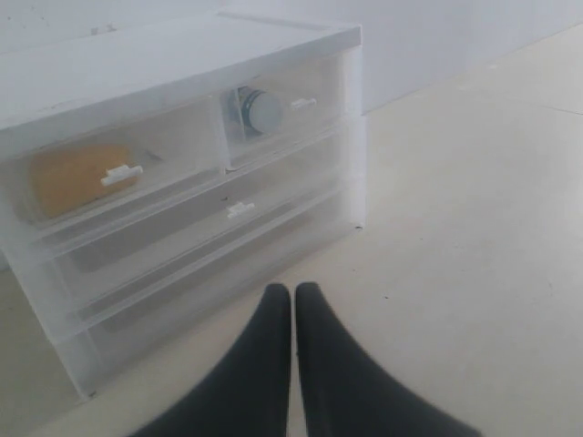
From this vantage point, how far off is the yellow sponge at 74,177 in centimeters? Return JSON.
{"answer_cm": 31.9}
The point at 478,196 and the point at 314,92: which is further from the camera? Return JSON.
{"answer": "point at 478,196"}
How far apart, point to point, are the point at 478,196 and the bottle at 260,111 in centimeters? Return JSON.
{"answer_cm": 32.9}
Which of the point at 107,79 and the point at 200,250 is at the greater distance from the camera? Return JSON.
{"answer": "point at 200,250"}
